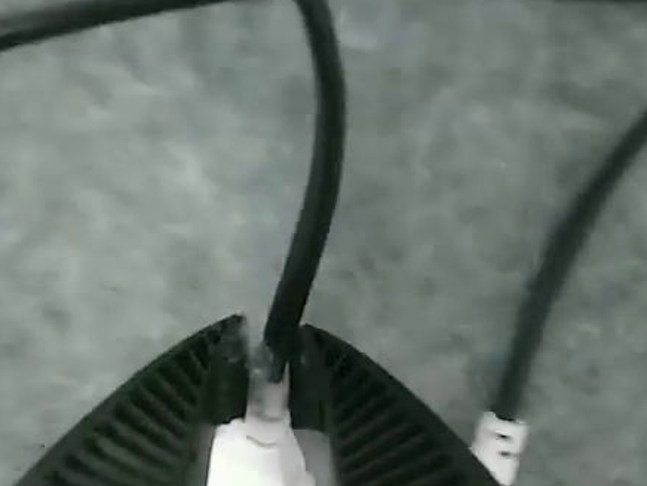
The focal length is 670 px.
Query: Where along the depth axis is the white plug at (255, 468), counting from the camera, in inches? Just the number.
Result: 5.1
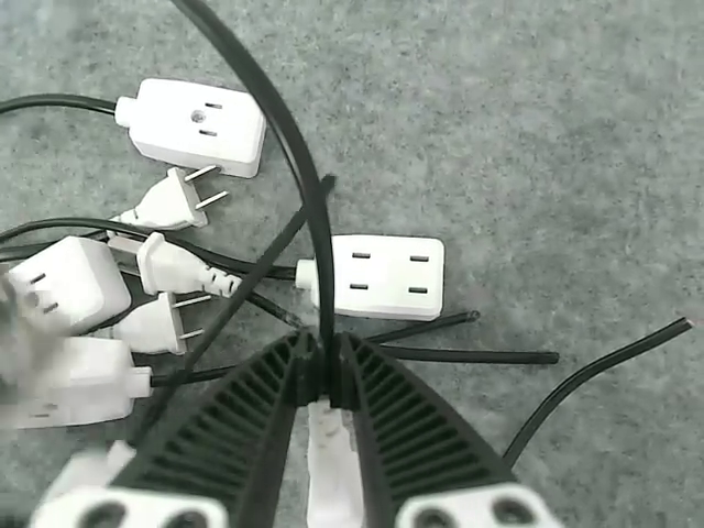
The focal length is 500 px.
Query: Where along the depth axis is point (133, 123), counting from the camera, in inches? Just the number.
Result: 7.6
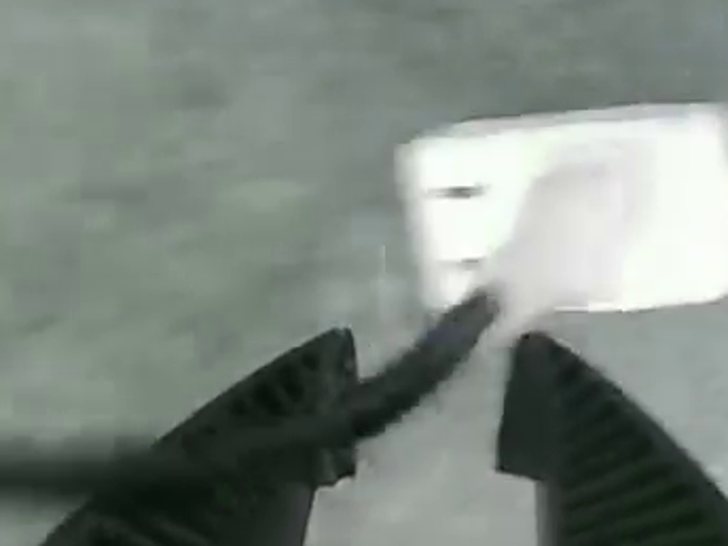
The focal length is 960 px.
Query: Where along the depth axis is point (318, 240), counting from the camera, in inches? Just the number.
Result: 6.9
